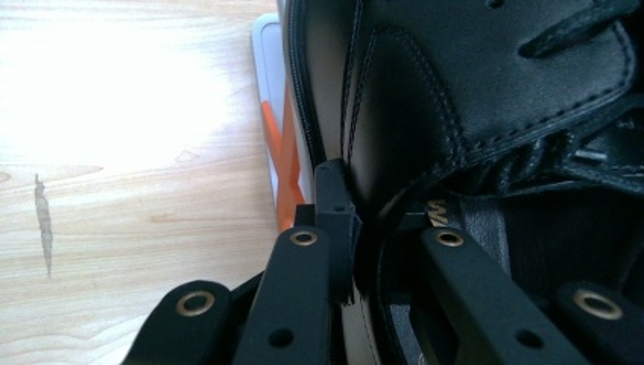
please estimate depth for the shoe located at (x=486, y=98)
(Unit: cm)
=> Around 6.7 centimetres.
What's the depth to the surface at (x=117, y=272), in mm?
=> Around 314 millimetres.
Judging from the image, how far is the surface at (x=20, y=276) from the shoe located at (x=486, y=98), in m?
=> Looks like 0.395 metres.
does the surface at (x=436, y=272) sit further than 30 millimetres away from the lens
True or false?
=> true
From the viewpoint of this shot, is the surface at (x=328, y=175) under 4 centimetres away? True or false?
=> false
